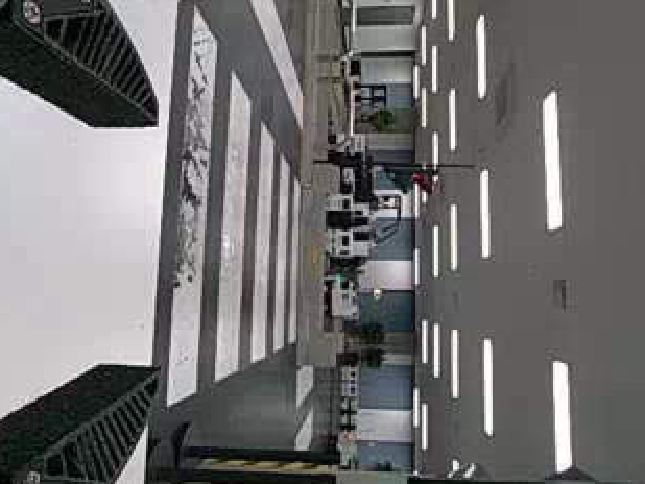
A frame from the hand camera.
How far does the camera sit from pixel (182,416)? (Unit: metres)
Around 2.547 m
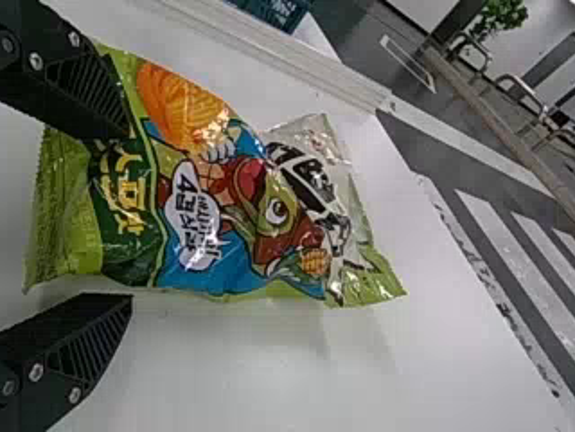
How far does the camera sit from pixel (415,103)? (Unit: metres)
Around 4.534 m
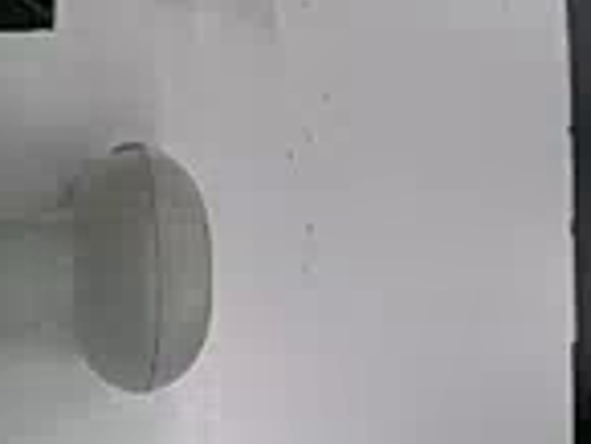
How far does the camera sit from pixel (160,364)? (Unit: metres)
Around 0.229 m
